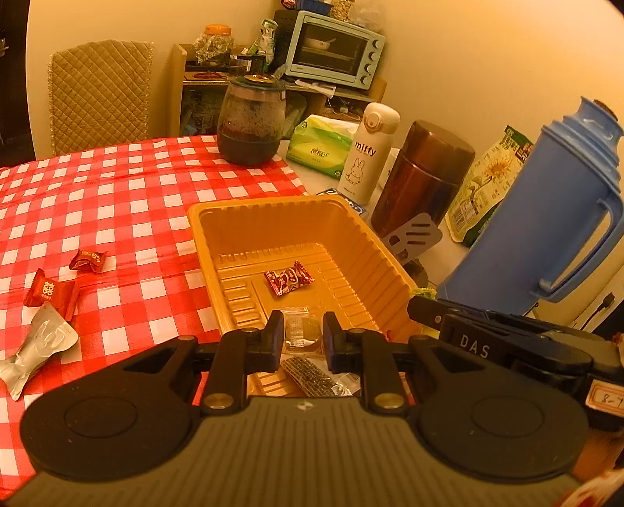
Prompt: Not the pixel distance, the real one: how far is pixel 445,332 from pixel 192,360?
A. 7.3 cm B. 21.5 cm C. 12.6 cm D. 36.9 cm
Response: C

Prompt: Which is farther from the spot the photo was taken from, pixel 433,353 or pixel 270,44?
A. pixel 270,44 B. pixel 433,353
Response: A

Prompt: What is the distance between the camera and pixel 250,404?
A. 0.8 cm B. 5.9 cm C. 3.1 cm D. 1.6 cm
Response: B

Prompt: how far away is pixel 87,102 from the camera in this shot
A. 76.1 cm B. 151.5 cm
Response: A

